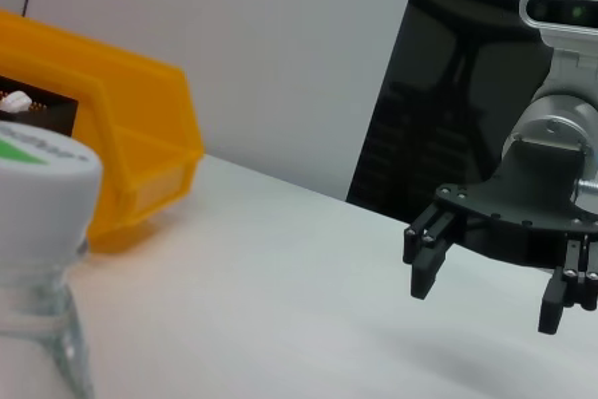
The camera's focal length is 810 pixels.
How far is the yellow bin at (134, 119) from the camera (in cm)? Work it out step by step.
True span ≈ 20.8 cm
Opposite edges: (5, 12), (177, 199)
Span in pixels = √((177 − 5)² + (199 − 12)²) = 254 px
Depth = focal length × true span ÷ span in pixels = 810 × 20.8 ÷ 254 = 66.3 cm
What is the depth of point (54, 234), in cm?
15.4
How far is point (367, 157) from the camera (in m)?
1.80
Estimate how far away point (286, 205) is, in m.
0.79
